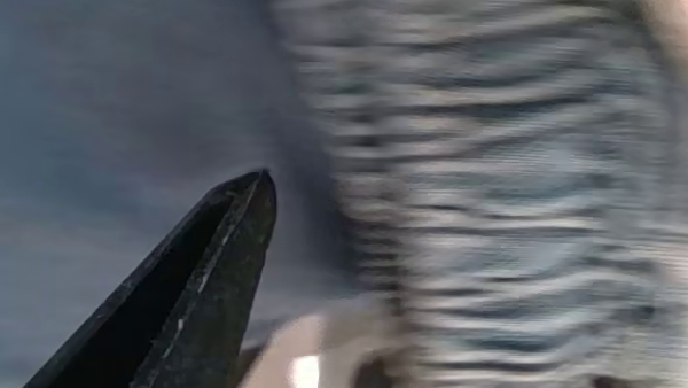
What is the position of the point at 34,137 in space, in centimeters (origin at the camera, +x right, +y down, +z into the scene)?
(-4.6, -0.8, 12.5)

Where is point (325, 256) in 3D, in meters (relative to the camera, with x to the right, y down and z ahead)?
(-0.003, 0.013, 0.157)

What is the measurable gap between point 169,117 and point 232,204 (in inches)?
0.94

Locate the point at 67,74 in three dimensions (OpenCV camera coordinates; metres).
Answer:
(-0.040, -0.018, 0.122)

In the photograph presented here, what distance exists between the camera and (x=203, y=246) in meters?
0.108

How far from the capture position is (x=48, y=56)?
0.120 meters

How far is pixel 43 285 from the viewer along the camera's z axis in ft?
0.460

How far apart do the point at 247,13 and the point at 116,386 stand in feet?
0.213

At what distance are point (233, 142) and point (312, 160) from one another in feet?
0.050

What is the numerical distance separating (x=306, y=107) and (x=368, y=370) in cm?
41.5

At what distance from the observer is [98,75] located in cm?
12.4

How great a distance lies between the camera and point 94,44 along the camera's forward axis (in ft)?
0.400

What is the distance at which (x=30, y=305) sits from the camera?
0.142m

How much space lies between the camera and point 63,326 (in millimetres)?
149

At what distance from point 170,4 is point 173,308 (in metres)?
0.051

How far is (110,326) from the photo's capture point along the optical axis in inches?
3.68

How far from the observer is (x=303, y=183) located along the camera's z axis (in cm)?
14.7

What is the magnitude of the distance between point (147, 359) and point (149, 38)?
56 millimetres
